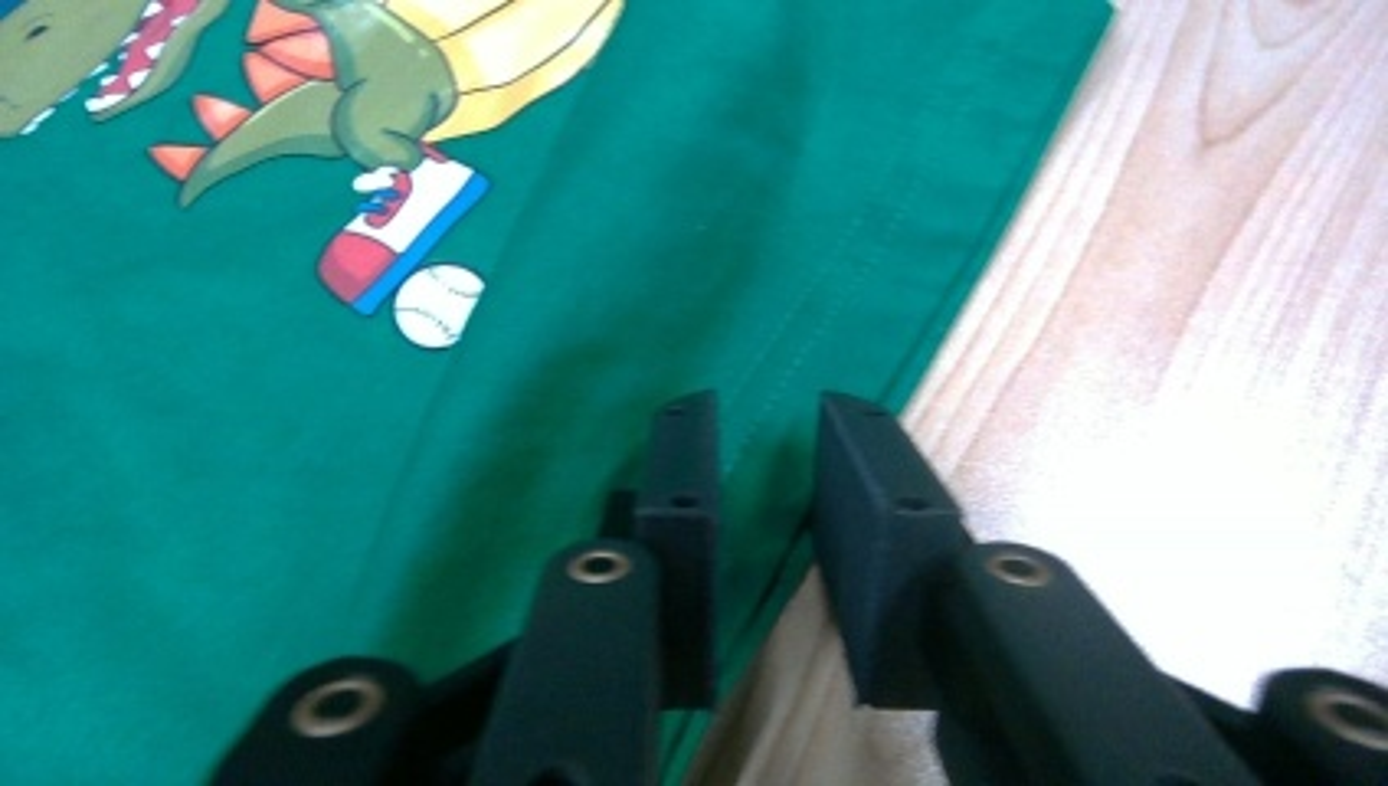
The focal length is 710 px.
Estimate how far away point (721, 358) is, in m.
0.104
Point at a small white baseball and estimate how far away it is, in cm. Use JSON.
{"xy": [437, 299], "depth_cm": 13.2}
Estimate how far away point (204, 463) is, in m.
0.111
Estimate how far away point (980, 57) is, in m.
0.143
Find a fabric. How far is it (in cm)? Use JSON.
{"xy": [355, 338], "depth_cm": 13.0}
